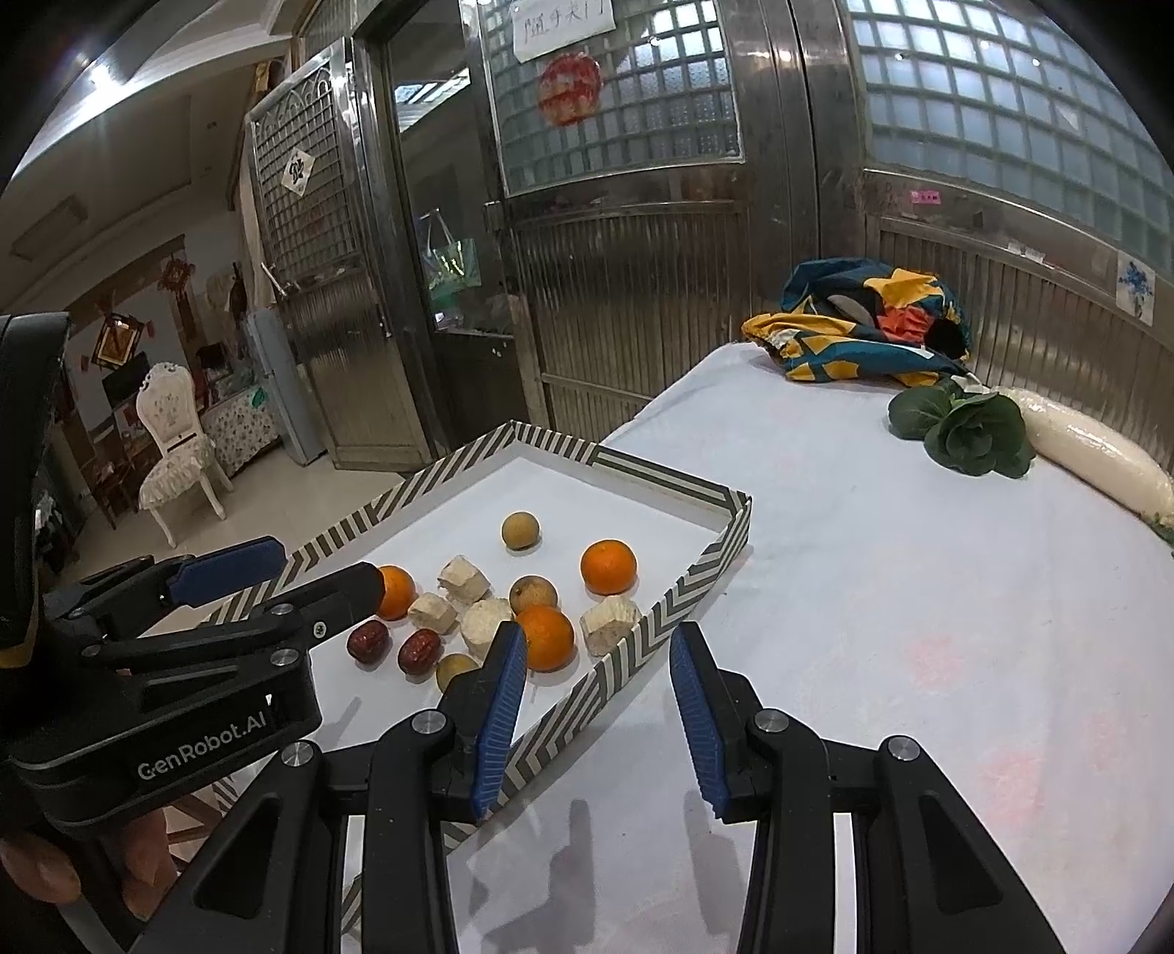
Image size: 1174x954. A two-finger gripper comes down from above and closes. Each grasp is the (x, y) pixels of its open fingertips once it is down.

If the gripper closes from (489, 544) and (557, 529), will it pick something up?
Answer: Yes

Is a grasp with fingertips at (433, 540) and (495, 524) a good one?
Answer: No

